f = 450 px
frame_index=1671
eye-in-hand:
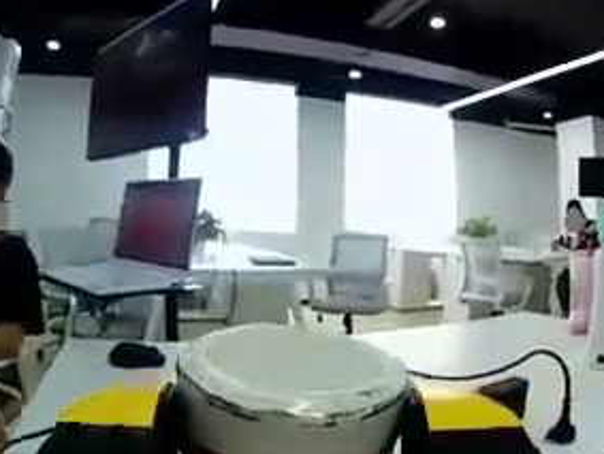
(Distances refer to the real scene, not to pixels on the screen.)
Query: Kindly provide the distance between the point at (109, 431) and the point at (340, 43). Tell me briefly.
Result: The distance is about 4.5 meters.
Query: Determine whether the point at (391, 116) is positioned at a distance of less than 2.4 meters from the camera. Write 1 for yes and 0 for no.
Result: 0
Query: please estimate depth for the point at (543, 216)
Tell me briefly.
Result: I'd say 5.9 meters.
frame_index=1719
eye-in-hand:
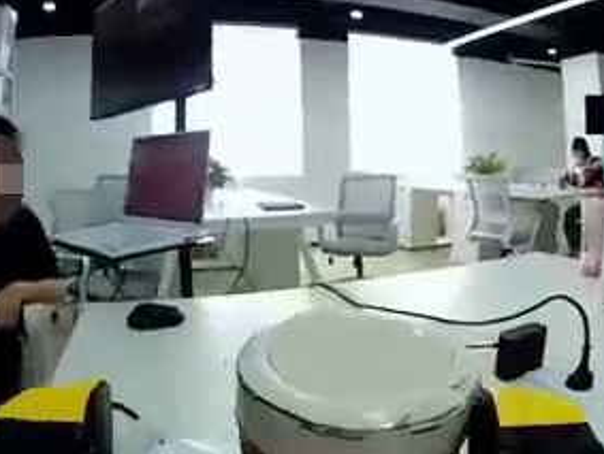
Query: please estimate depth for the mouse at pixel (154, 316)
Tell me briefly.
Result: About 0.7 meters.
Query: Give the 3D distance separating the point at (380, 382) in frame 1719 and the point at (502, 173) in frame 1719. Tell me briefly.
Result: About 4.3 meters.
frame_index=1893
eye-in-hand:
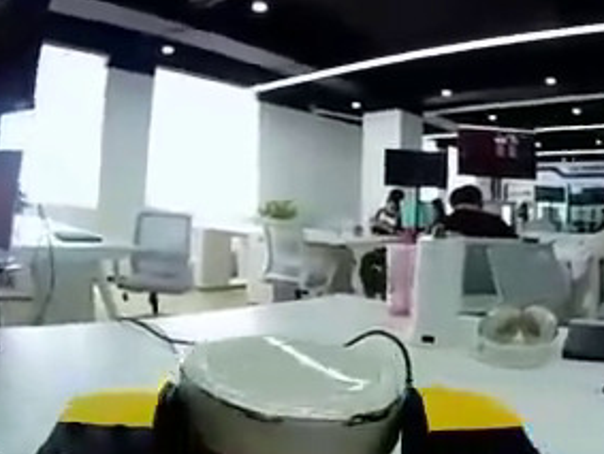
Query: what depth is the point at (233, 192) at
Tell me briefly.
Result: Depth: 5.9 meters.
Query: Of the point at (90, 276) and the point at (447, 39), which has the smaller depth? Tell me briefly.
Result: It looks like the point at (90, 276) is nearer.
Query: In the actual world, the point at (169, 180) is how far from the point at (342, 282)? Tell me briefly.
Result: I get 2.6 meters.
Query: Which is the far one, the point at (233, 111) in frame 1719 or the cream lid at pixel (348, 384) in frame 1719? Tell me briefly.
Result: That would be the point at (233, 111) in frame 1719.
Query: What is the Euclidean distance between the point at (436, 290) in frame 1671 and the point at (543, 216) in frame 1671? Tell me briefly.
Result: 2.5 meters
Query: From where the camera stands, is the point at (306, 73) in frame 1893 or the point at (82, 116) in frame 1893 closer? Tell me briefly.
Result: Should be the point at (82, 116) in frame 1893.
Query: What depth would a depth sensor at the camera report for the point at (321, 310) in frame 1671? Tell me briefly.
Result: Approximately 3.3 meters.
